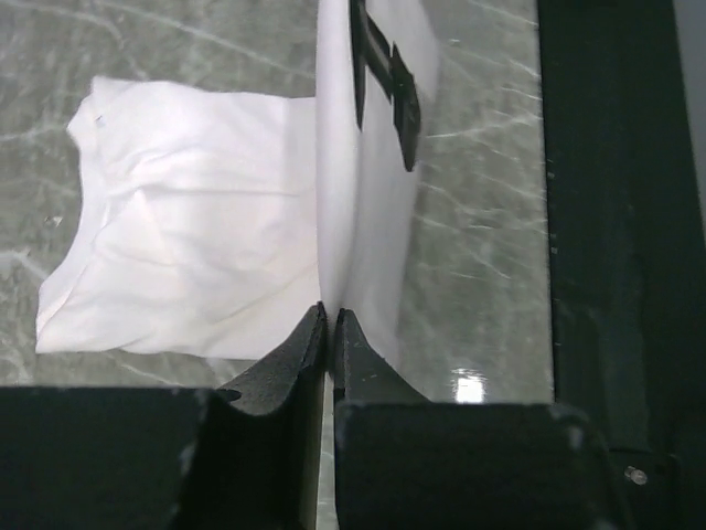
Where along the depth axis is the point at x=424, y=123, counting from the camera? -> around 36.7 centimeters
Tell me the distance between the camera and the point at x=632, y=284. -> around 33.2 centimeters
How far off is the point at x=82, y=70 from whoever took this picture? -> around 39.7 centimeters
